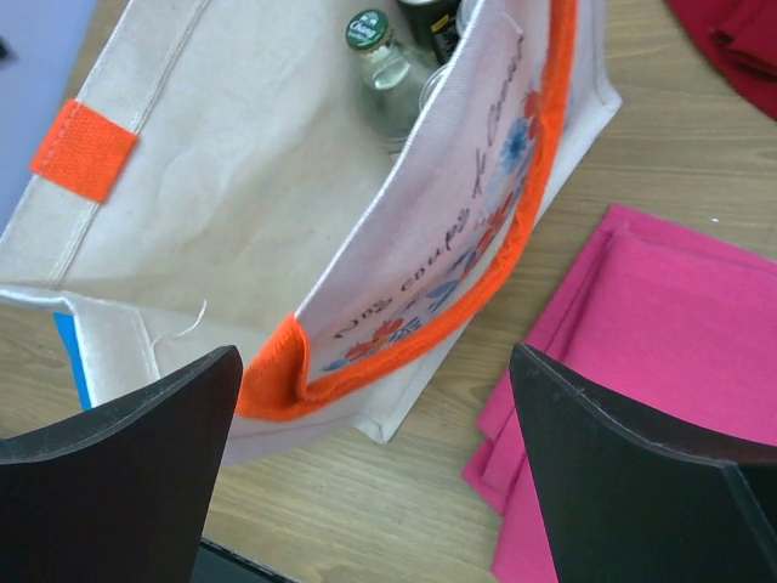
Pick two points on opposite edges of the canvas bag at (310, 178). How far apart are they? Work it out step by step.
Actual size ≈ 23.1 cm
Endpoints: (107, 45), (490, 296)
Apparent size = √((490 − 107)² + (296 − 45)²) = 458 px
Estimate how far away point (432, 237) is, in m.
0.203
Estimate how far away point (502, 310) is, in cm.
38.2
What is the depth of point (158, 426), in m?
0.097
